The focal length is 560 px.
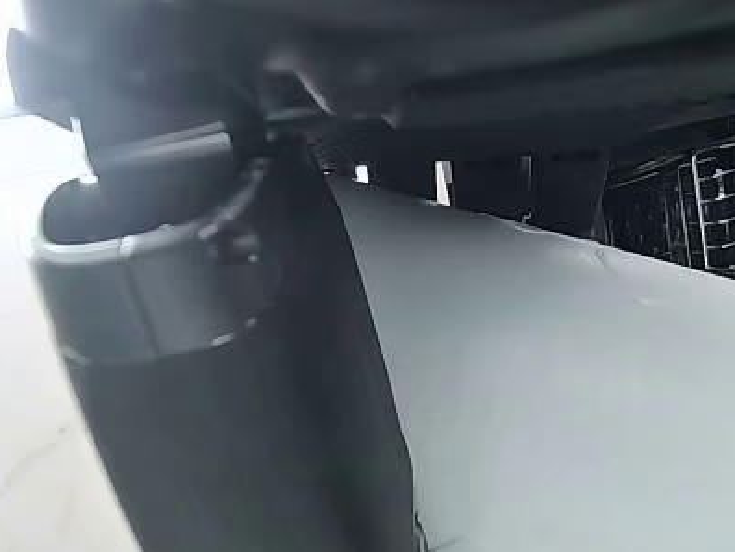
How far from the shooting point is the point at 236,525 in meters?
0.068

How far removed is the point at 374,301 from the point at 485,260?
22 millimetres

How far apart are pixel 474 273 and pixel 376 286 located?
0.018 metres

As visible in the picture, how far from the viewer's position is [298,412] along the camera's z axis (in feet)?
0.217

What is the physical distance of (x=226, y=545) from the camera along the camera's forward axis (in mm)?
69

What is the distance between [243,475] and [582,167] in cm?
9.3

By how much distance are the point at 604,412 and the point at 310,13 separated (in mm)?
80

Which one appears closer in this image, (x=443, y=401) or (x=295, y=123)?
(x=295, y=123)

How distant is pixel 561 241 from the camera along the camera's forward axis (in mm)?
102

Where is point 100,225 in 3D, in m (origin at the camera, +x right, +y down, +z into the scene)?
(-0.029, -0.005, 0.064)

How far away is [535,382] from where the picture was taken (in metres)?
0.093

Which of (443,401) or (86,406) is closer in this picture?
(86,406)

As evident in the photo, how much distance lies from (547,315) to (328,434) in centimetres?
4.7

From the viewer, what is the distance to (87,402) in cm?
6.3

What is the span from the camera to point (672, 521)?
9.6 cm

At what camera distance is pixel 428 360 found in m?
0.090

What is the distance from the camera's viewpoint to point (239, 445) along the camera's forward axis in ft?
0.214

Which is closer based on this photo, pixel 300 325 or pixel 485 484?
pixel 300 325

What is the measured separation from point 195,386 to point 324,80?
35mm

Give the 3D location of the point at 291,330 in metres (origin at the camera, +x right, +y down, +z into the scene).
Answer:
(-0.009, 0.006, 0.065)

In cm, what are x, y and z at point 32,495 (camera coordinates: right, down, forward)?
(-38.2, 25.2, 65.2)
